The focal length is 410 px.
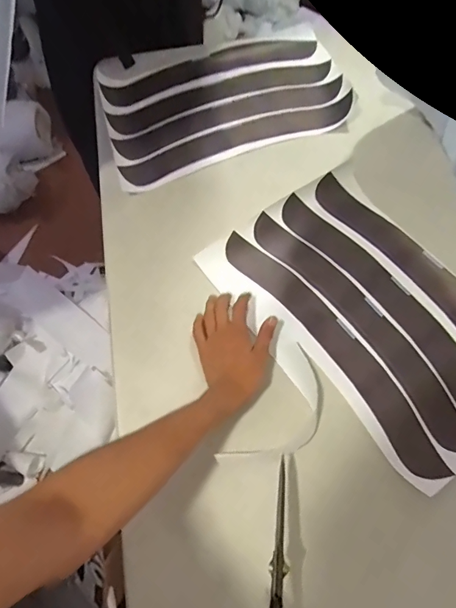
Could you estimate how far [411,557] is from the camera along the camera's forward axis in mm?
590

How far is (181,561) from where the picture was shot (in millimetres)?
501

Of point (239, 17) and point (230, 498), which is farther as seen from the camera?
point (239, 17)

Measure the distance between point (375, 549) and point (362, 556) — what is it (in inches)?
0.86

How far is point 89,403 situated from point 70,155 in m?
0.990

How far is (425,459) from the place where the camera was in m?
0.533

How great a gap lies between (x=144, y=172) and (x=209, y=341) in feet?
1.060

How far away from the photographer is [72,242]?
156.1cm

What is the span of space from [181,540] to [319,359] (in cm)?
29.4

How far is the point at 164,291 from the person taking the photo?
0.875 meters

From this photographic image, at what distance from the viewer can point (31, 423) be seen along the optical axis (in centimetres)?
128.9

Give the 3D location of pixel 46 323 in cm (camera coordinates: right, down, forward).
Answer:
(-60.6, 6.6, 137.5)

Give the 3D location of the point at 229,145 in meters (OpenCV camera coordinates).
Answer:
(0.003, -0.280, 0.729)

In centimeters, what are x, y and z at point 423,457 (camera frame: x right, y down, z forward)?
(25.4, 19.9, 53.5)

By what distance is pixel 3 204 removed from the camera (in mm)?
1499

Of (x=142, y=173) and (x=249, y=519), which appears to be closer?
(x=249, y=519)

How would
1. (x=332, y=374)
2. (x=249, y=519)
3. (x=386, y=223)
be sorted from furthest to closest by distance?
(x=386, y=223) → (x=332, y=374) → (x=249, y=519)

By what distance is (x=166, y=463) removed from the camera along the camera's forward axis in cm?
40.1

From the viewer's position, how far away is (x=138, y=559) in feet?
1.609

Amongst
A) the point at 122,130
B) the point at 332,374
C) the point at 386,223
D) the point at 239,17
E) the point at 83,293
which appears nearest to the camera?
the point at 332,374

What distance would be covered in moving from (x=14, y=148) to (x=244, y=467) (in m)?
1.604

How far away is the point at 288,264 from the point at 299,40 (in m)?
0.475

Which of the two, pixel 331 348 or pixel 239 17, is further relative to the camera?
pixel 239 17
